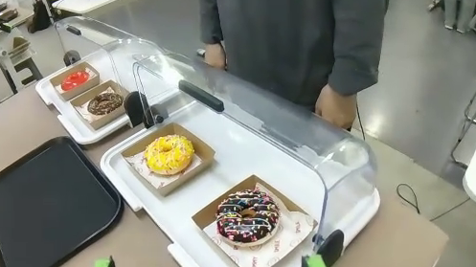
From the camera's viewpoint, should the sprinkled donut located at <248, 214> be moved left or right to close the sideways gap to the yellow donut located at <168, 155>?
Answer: left
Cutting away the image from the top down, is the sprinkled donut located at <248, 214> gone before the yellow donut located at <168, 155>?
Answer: no
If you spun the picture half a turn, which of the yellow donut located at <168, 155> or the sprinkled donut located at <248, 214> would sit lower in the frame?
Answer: the yellow donut
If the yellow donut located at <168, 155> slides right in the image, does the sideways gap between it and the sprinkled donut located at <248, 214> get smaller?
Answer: yes
